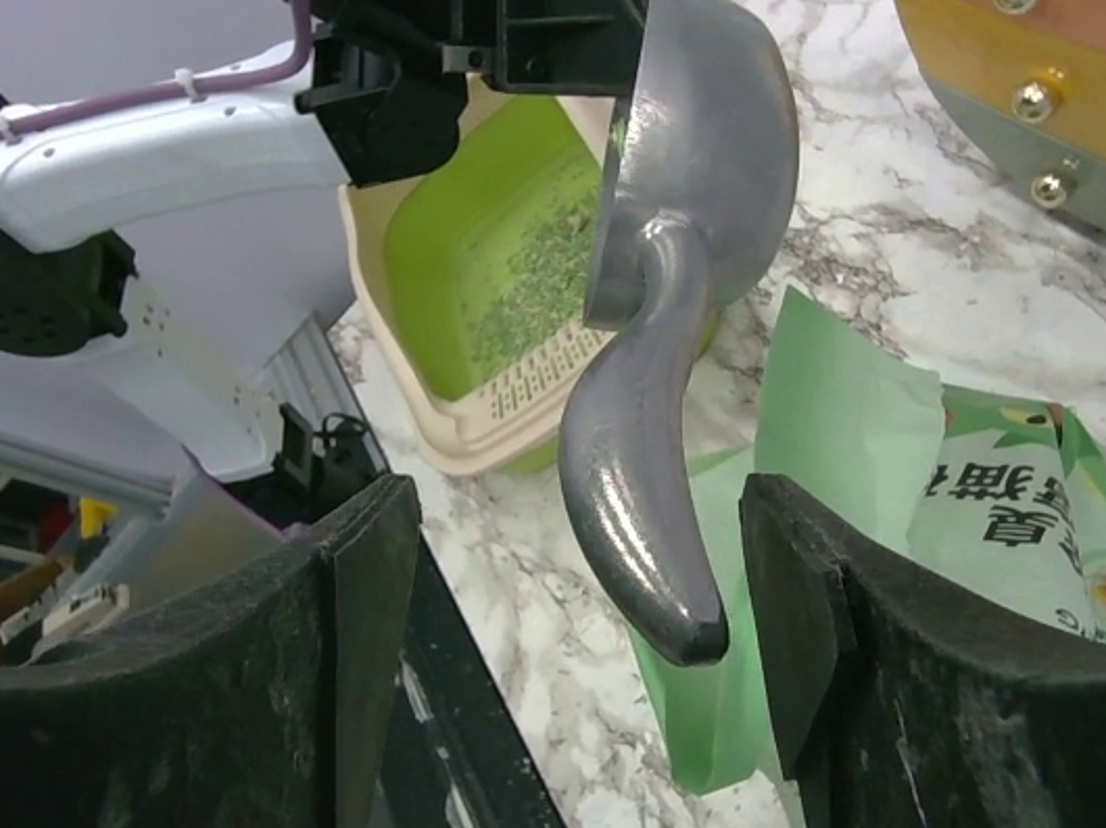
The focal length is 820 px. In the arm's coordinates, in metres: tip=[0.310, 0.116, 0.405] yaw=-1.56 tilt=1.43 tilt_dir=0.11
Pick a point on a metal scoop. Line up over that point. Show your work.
Metal scoop: at (702, 153)
Where the gripper would land: (990, 720)
Error right in the image ≈ 0.031 m (measured in the arm's xy plane; from this camera angle, the point appears left of the landing spot)
Error up in the image ≈ 0.062 m
Image right, in the arm's axes = (cos(yaw), sin(yaw)) = (cos(-1.56), sin(-1.56)) = (0.011, -1.000)
Image up, in the arm's axes = (-sin(yaw), cos(yaw)) = (1.000, 0.011)
Move = error right × image right + error up × image up = 0.031 × (0.011, -1.000) + 0.062 × (1.000, 0.011) = (0.062, -0.030) m
Target = tip + move = (0.310, 0.116) + (0.062, -0.030) = (0.372, 0.086) m
Distance to move = √(0.062² + (-0.030)²) = 0.069 m
Lined up already (within 0.02 m)? 0.069 ≥ 0.02, so no
